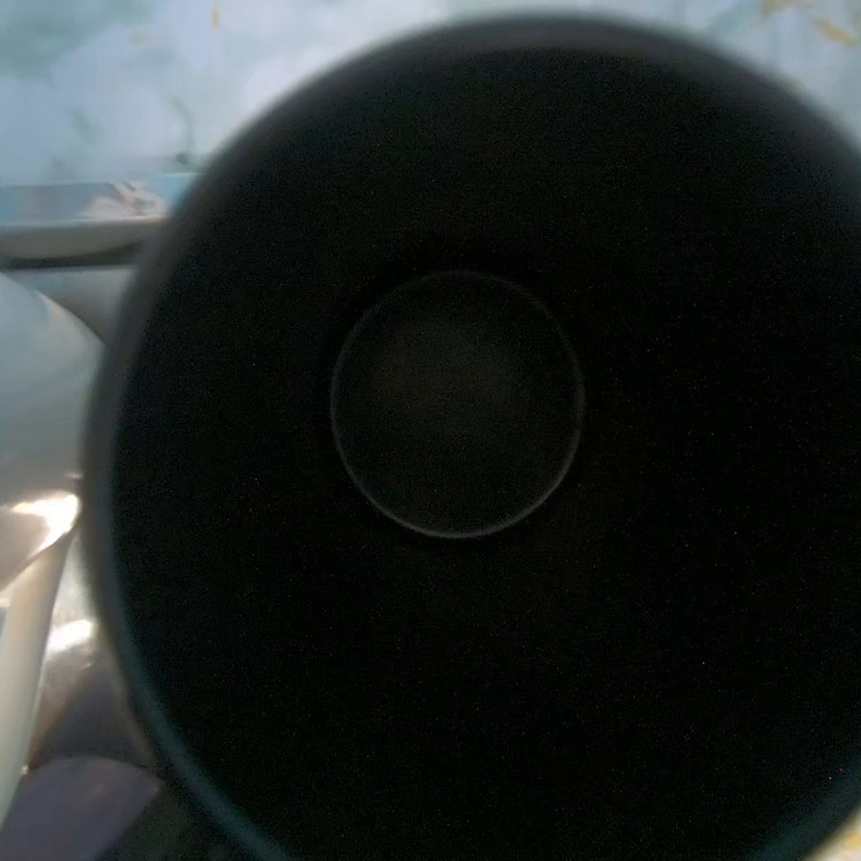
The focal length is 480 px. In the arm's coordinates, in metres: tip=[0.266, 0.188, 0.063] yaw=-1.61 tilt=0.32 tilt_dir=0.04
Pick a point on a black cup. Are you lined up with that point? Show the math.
Black cup: pixel (537, 471)
Spot straight below the gripper: (404, 573)
Error right in the picture: about 0.036 m
Error up in the picture: about 0.032 m
Picture right, in the arm's axes = (cos(yaw), sin(yaw)) = (cos(-1.61), sin(-1.61)) = (-0.039, -0.999)
Picture up, in the arm's axes = (-sin(yaw), cos(yaw)) = (0.999, -0.039)
Move = error right * picture right + error up * picture up = 0.036 * (-0.039, -0.999) + 0.032 * (0.999, -0.039) = (0.031, -0.037) m
Goal = tip + move = (0.266, 0.188) + (0.031, -0.037) = (0.297, 0.151) m
Distance to move = sqrt(0.031^2 + (-0.037)^2) = 0.048 m
Lined up (within 0.02 m)? 0.048 >= 0.02, so no
